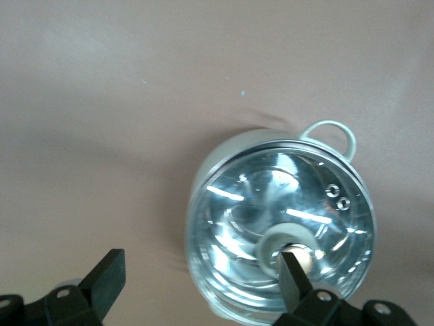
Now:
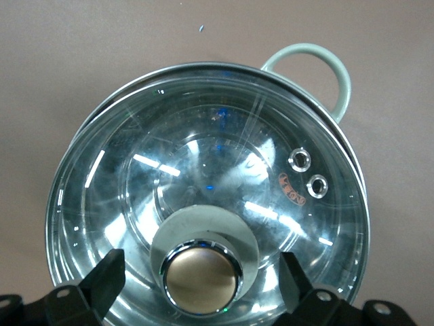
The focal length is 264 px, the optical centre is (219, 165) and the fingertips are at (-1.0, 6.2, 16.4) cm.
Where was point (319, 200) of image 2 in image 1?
[344, 210]
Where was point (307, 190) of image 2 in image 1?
[337, 206]
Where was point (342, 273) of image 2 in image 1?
[359, 250]
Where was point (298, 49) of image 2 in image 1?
[324, 123]
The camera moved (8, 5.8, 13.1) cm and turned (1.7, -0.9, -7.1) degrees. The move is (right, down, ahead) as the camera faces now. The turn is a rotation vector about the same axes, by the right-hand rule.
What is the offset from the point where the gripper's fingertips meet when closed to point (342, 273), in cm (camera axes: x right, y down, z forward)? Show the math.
In image 1: (359, 250)
Lens distortion: small, but there's too little parallax to triangulate reliably
Estimated depth ≈ 20.4 cm
Right of the camera = (x − centre x) × depth / focal length = (342 − 219) × 20.4 / 264 = 9.5 cm
Down from the camera = (y − centre y) × depth / focal length = (273 − 165) × 20.4 / 264 = 8.3 cm
From the fingertips = (right, down, depth) − fingertips = (9.5, 8.3, 20.4) − (-1.0, 6.2, 16.4) = (10.5, 2.1, 4.0) cm
Between the fingers? no
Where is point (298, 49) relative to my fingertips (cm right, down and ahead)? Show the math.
In image 1: (324, 123)
Lens distortion: small
Corrected for the turn = (324, 123) rotated by (-1.7, 0.9, 7.1) degrees = (332, 144)
Disparity in y = 144 − 49 = 95 px
Pixels from centre = 144 − 165 = -21 px
Depth = (focal length × move down − pixels from centre × move ahead) / disparity = (264 × 5.8 − (-21) × 13.1) / 95 = (1531.2 − (-275.1)) / 95 = 1806.3 / 95 = 19.0 cm
Right of the camera ≈ 5.8 cm
Down from the camera ≈ -8.4 cm
From the fingertips = (right, down, depth) − fingertips = (5.8, -8.4, 19.0) − (-1.0, 6.2, 16.4) = (6.8, -14.6, 2.6) cm
Between the fingers? no
